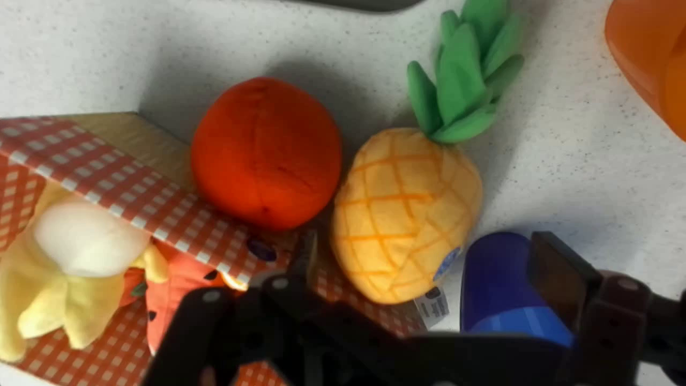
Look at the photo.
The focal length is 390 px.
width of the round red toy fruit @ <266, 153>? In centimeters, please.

7.7

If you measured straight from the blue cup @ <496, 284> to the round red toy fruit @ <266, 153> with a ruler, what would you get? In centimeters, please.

14.6

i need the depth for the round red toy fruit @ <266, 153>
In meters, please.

0.186

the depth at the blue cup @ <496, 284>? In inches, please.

8.7

